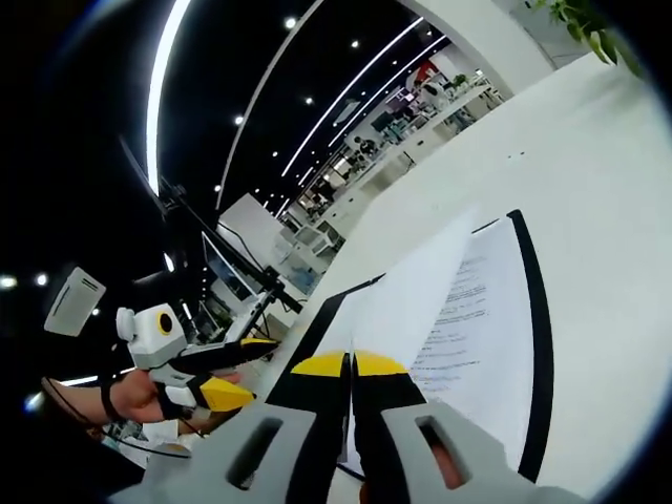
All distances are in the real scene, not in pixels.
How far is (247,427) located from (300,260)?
13.884 ft

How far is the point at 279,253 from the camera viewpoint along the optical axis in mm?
4330

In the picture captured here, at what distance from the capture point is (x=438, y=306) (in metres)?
0.229

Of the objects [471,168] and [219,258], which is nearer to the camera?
[471,168]

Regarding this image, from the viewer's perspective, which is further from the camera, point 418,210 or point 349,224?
point 349,224

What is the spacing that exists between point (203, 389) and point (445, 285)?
0.277 m

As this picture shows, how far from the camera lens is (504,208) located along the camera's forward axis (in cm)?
24.7

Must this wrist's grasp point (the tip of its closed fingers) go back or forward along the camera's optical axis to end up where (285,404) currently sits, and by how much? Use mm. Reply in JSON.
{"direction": "back", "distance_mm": 66}

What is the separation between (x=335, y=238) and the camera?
3.395 metres

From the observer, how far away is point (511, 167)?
0.286m

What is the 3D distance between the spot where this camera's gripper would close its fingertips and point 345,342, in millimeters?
221

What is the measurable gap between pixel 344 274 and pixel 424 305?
374 millimetres

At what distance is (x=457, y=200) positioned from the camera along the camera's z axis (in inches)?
15.15

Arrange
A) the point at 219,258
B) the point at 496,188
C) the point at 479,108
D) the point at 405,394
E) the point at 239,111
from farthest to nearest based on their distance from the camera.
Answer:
the point at 479,108 → the point at 239,111 → the point at 219,258 → the point at 496,188 → the point at 405,394

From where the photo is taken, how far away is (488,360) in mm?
131

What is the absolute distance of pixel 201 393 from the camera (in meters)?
0.136

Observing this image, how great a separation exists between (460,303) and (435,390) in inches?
3.64

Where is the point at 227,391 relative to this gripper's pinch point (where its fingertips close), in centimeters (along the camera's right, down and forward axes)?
(-10.1, 4.9, 1.4)

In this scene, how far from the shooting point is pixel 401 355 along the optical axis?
21.8 centimetres

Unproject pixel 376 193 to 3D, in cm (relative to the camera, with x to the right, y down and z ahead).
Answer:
(41.8, -84.5, 284.7)

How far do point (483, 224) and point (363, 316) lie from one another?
236 millimetres

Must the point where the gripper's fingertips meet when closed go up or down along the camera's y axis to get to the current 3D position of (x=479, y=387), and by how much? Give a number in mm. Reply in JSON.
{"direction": "down", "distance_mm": 34}

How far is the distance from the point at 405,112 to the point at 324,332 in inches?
189.95

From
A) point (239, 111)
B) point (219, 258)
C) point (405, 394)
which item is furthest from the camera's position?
point (239, 111)

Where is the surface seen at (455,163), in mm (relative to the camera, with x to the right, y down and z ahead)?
(318, -272, 544)

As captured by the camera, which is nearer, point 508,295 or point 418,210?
point 508,295

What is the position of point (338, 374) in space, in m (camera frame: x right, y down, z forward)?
(-0.003, 0.049, 0.083)
